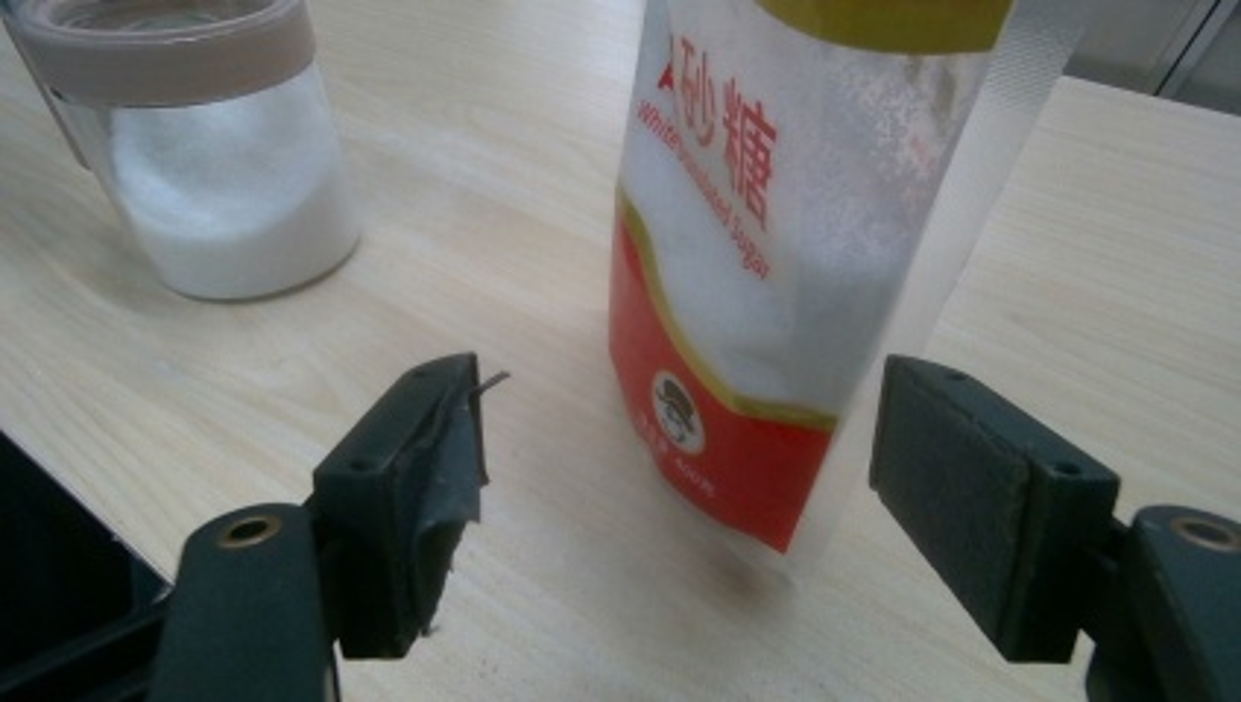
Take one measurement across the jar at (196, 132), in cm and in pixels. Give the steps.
True span ≈ 8.3 cm
Endpoints: (79, 161), (327, 101)
Span in the image = √((327 - 79)² + (161 - 101)²) = 255 px
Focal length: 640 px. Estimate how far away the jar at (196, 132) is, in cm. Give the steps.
Depth = focal length · true span / span in the image = 640 · 8.3 / 255 = 20.8 cm
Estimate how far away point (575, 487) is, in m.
0.189
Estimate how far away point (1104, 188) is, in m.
0.333
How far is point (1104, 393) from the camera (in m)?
0.226
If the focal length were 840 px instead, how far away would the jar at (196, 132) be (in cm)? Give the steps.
Depth = focal length · true span / span in the image = 840 · 8.3 / 255 = 27.3 cm
